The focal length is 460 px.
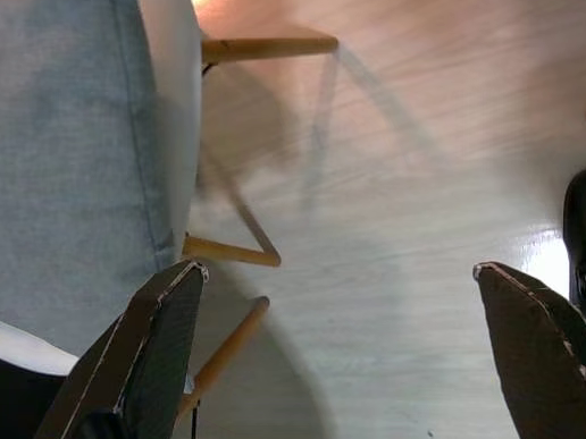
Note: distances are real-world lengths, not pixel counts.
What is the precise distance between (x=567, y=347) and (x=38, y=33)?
0.30 m

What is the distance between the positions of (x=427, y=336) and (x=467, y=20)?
1.522 ft

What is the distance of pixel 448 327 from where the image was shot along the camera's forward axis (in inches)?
27.61

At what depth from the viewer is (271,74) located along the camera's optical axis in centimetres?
76.1

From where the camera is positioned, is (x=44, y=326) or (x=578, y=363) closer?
(x=578, y=363)

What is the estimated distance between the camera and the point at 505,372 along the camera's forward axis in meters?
0.09

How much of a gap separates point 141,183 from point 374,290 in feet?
1.75

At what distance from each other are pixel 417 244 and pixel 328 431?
1.300 feet

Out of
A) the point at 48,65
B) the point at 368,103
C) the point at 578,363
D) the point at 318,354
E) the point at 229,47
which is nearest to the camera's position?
the point at 578,363

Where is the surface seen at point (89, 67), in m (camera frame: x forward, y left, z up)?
(0.268, 0.116, 0.087)

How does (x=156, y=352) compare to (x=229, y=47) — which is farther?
(x=229, y=47)

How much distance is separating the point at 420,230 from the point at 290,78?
0.32 m

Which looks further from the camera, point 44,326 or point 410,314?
point 410,314

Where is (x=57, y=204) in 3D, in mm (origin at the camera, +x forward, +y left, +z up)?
(289, 144, 9)

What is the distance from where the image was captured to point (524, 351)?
0.284 ft

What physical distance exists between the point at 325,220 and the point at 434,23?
1.106 feet

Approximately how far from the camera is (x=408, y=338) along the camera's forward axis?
73.6 cm

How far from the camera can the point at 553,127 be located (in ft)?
1.91

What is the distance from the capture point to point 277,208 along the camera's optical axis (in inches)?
31.75

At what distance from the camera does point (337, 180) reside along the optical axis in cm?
74.1

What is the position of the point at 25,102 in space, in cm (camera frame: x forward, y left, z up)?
(27.5, 15.6, 6.8)

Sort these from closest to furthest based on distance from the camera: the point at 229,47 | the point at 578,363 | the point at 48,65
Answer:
the point at 578,363, the point at 48,65, the point at 229,47

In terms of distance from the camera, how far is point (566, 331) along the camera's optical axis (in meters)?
0.08
